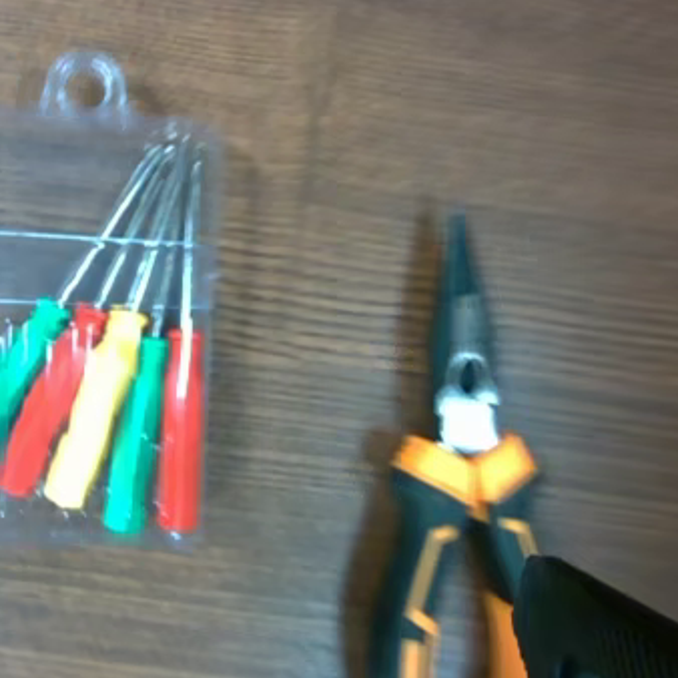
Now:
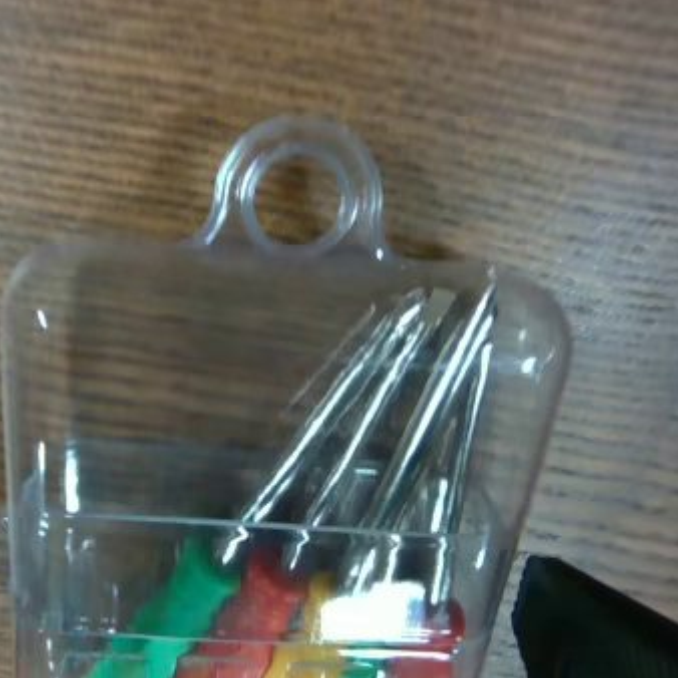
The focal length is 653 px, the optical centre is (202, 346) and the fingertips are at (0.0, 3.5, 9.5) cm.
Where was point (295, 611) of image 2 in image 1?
[101, 321]
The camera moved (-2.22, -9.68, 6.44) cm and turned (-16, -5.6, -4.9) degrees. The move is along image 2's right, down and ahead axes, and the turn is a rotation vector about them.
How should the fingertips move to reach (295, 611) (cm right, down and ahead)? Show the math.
Match in image 1: (101, 321)
Lens distortion: small
Corrected for the turn = (101, 321) rotated by (16, 5.6, 4.9) degrees = (173, 126)
Parallax in y = 126 - 611 = -485 px
Pixels from centre = 126 - 346 = -220 px
Depth = (focal length * move down - pixels from centre * move ahead) / parallax = (653 * (-9.68) - (-220) * 6.44) / (-485) = (-6321.04 - (-1416.8)) / (-485) = -4904.24 / (-485) = 10.1 cm
Right of the camera = (x - centre x) * depth / focal length = (295 - 202) * 10.1 / 653 = 1.4 cm
Down from the camera = (y - centre y) * depth / focal length = (611 - 346) * 10.1 / 653 = 4.1 cm
Offset = (right, down, depth) - fingertips = (1.4, 4.1, 10.1) - (0.0, 3.5, 9.5) = (1.4, 0.6, 0.6) cm
Would the fingertips close on that exact spot? yes
